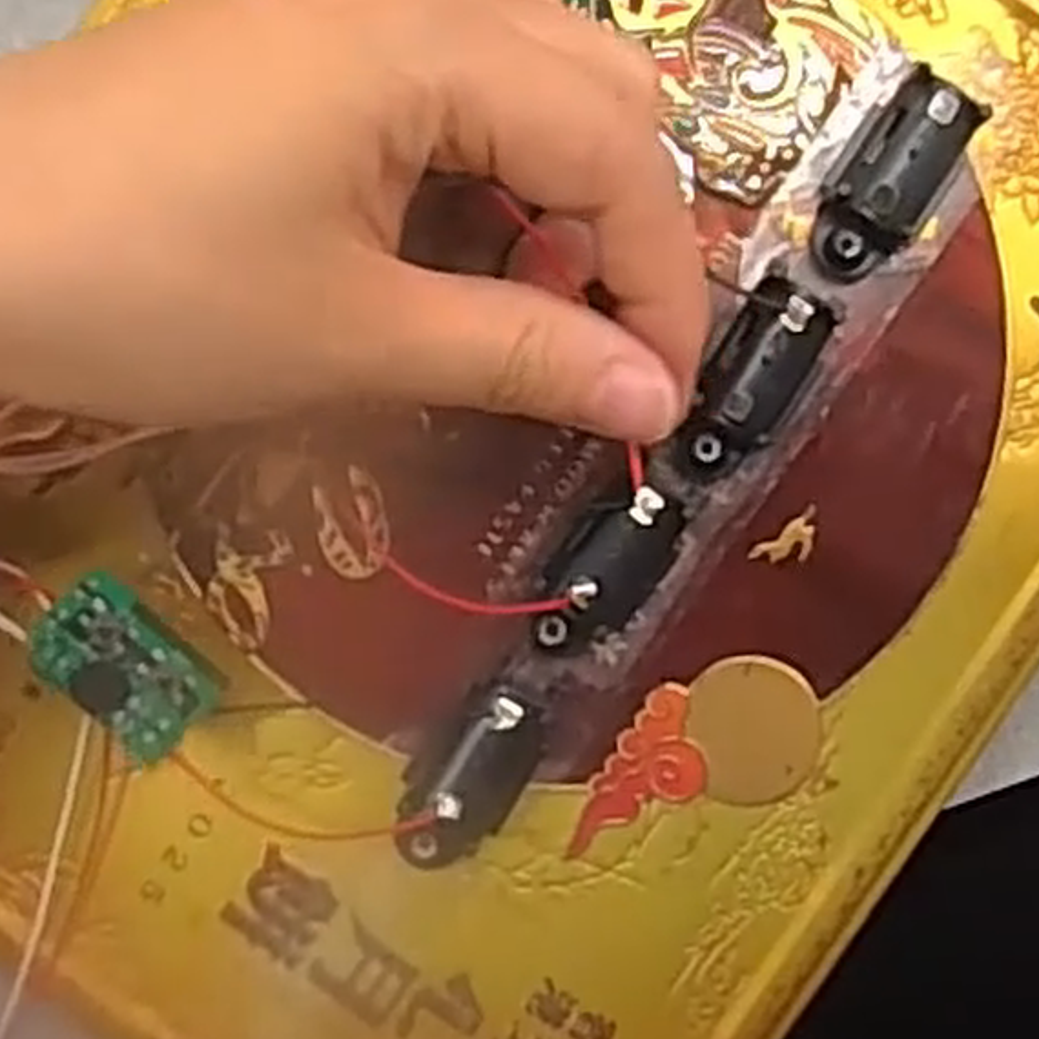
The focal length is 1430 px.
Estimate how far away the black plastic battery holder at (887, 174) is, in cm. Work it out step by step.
Opposite edges: (959, 87), (825, 279)
True size ~ 3.9 cm
Size in pixels = sqrt((959 - 825)**2 + (279 - 87)**2) = 234 px
Distance = focal length * true size / size in pixels = 1430 * 3.9 / 234 = 23.8 cm
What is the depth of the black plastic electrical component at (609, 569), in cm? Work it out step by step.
Opposite edges: (672, 497), (542, 650)
True size ~ 3.3 cm
Size in pixels = sqrt((672 - 542)**2 + (650 - 497)**2) = 201 px
Distance = focal length * true size / size in pixels = 1430 * 3.3 / 201 = 23.5 cm
